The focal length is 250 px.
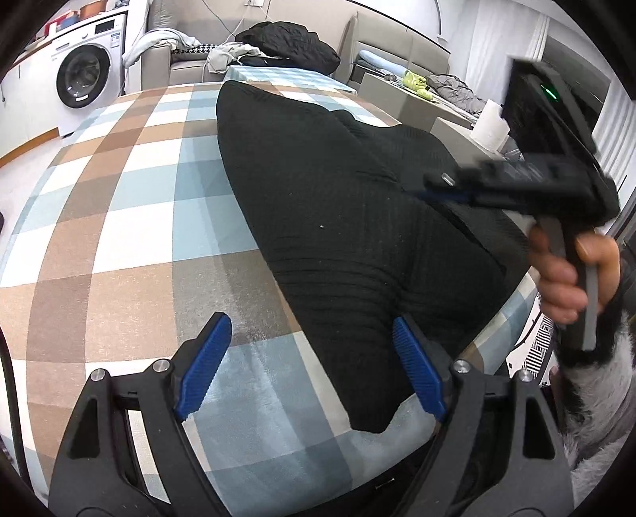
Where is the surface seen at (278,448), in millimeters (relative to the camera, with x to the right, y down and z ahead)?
(-18, 110, 99)

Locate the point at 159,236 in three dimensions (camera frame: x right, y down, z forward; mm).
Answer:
(-125, -10, 173)

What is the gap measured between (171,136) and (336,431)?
384 millimetres

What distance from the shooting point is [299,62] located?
1492 mm

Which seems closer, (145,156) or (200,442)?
(200,442)

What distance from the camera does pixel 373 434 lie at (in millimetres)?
113

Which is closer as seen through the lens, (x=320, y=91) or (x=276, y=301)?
(x=276, y=301)

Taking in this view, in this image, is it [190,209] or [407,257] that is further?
[190,209]

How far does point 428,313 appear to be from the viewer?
14.7 centimetres

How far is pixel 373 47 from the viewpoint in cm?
241.8

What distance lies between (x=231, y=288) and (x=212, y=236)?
51 millimetres

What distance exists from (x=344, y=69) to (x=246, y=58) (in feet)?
6.286

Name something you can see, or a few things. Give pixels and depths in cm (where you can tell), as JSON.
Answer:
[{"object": "washing machine", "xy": [86, 76]}, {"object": "black knit garment", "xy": [338, 199]}, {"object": "paper roll", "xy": [491, 123], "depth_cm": 46.6}, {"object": "checked tablecloth", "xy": [119, 223], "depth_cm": 17.0}]

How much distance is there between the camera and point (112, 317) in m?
0.120

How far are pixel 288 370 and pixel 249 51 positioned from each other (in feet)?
6.262

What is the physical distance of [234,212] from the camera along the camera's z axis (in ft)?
0.694

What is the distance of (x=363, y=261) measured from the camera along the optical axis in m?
0.147

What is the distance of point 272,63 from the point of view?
1399 millimetres
